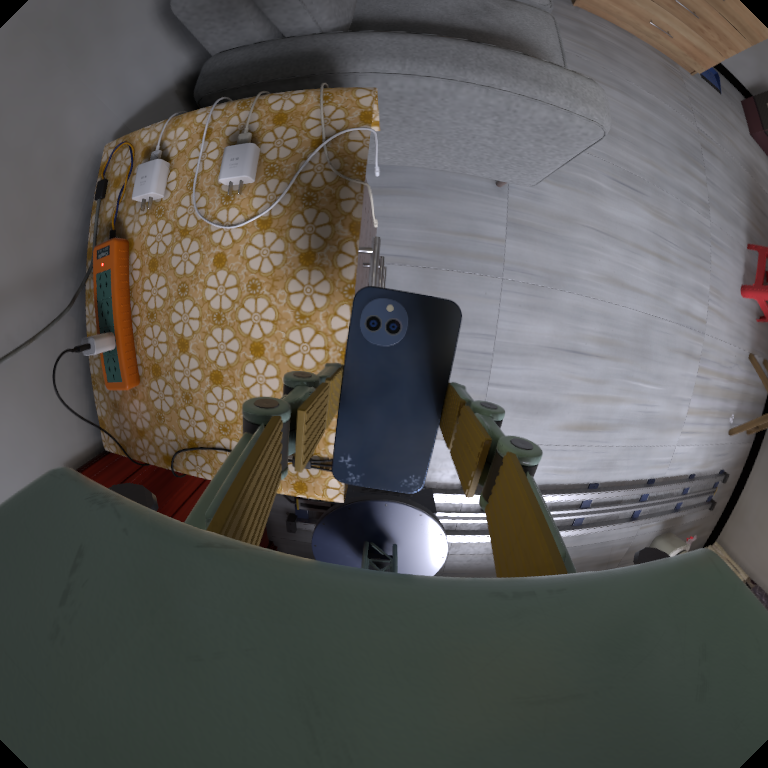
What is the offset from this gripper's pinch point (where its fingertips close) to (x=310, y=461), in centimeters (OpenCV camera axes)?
(-8.9, 7.4, 14.5)

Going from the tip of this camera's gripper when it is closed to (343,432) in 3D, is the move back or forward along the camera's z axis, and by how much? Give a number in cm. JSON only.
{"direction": "forward", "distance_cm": 2.4}

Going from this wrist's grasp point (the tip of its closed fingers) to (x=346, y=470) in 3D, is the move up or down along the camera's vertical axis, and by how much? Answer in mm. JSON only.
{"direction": "down", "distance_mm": 51}

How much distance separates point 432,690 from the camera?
1.6cm

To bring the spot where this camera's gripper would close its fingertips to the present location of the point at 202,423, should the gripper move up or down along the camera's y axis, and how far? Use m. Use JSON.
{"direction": "down", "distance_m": 0.035}

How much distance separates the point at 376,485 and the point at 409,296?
0.464 feet

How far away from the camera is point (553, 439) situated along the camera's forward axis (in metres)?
1.156

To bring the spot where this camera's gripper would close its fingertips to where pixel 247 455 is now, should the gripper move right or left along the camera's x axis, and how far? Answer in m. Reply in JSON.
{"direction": "left", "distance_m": 0.047}

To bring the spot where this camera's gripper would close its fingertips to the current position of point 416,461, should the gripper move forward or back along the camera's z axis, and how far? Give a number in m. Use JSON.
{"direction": "forward", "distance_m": 0.028}

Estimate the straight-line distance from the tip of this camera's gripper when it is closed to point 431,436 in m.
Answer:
0.043

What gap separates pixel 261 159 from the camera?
0.857 ft

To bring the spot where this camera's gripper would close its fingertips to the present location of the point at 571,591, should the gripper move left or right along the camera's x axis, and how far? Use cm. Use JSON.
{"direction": "right", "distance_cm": 1.7}

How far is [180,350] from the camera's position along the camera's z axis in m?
0.321

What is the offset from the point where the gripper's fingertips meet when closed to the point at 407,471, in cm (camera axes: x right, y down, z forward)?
(1.2, 5.2, 3.1)

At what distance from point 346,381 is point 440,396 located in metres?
0.065

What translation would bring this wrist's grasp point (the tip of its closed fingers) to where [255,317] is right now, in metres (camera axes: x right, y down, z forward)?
(-0.141, -0.084, 0.109)

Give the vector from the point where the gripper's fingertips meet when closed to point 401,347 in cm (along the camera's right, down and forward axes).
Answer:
(0.6, -3.8, 0.6)

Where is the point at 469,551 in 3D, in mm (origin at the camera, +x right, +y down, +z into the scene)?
(408, 800, 1324)

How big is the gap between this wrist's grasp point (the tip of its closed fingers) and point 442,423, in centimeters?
3.8

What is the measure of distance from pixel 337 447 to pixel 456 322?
0.401ft
